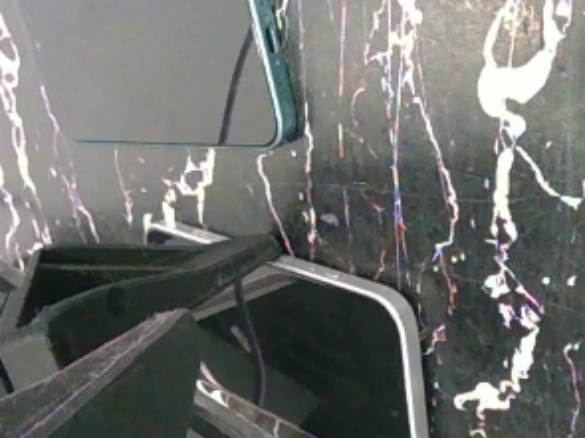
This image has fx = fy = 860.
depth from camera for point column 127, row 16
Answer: ~32 cm
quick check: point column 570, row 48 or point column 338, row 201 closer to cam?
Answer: Point column 570, row 48
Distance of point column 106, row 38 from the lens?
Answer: ~33 cm
